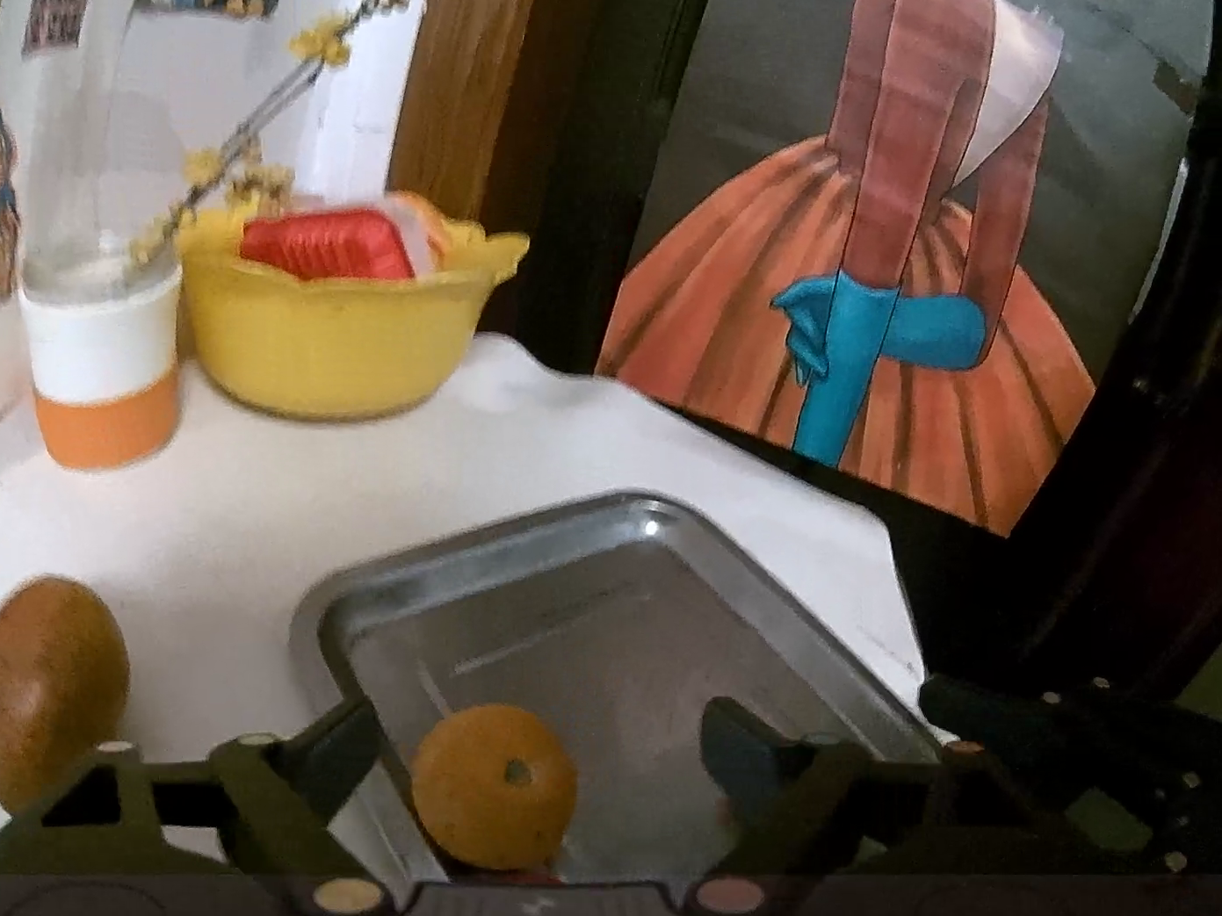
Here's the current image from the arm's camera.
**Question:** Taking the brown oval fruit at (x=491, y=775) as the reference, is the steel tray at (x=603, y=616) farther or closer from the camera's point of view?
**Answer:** farther

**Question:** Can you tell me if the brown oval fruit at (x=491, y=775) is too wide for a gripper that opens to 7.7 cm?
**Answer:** no

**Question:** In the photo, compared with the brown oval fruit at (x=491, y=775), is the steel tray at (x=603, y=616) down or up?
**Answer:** up

